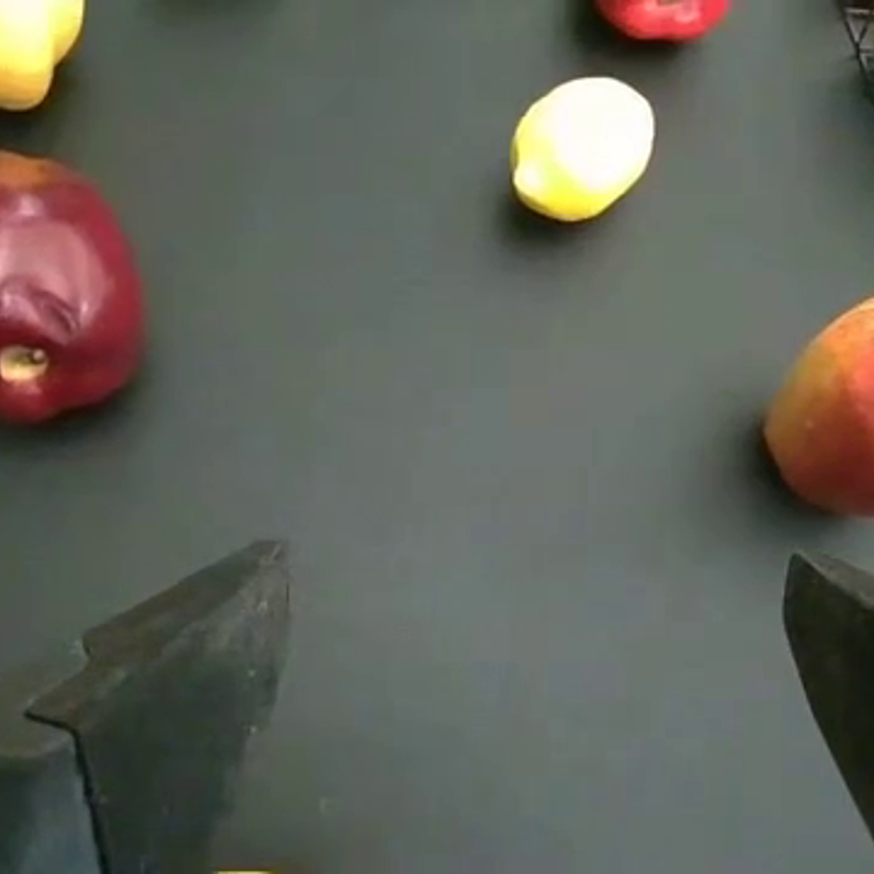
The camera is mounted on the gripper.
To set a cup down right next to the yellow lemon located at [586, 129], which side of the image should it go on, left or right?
right
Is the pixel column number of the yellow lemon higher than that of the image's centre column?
yes
